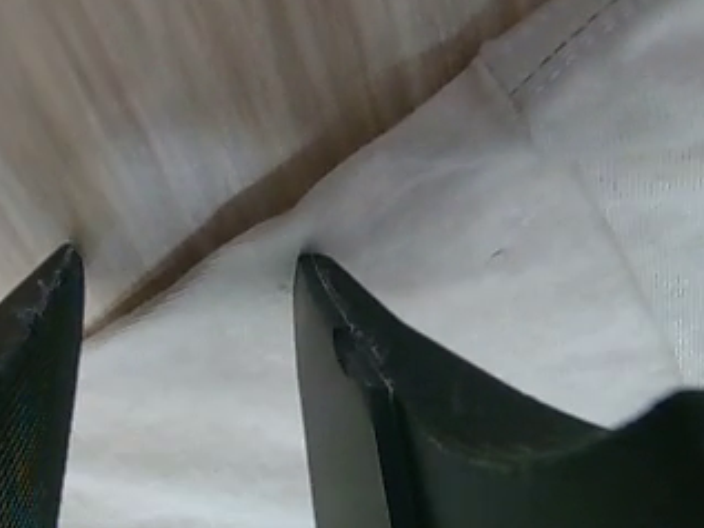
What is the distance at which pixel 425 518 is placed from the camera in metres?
0.065

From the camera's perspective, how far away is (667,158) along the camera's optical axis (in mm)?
145

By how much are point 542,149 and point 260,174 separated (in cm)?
4.4

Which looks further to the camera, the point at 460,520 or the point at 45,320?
the point at 45,320

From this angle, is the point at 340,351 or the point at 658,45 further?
the point at 658,45

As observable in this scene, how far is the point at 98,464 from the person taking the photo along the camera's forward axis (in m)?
0.182

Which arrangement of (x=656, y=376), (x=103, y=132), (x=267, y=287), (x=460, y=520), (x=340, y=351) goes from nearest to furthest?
(x=460, y=520), (x=340, y=351), (x=103, y=132), (x=267, y=287), (x=656, y=376)

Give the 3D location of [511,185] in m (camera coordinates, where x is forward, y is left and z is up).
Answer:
(0.145, -0.025, 0.013)

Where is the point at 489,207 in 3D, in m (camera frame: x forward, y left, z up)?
(0.148, -0.022, 0.010)

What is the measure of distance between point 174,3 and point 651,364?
0.117 m

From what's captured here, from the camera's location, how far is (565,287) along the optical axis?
163mm

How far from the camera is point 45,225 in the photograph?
139mm

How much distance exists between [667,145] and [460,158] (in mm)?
32

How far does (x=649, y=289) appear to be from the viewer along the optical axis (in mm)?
166

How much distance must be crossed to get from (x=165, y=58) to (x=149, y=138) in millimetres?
15

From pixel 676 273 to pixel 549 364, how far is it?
0.095ft

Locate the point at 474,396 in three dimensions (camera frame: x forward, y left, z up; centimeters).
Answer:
(9.2, -1.2, -1.3)

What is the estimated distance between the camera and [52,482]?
0.346ft

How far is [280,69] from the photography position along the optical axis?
124mm

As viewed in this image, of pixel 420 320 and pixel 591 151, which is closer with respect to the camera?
pixel 591 151

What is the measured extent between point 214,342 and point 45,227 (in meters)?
0.039

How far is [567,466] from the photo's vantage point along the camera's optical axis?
47 mm

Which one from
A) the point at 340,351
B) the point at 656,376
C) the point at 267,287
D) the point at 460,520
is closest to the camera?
the point at 460,520
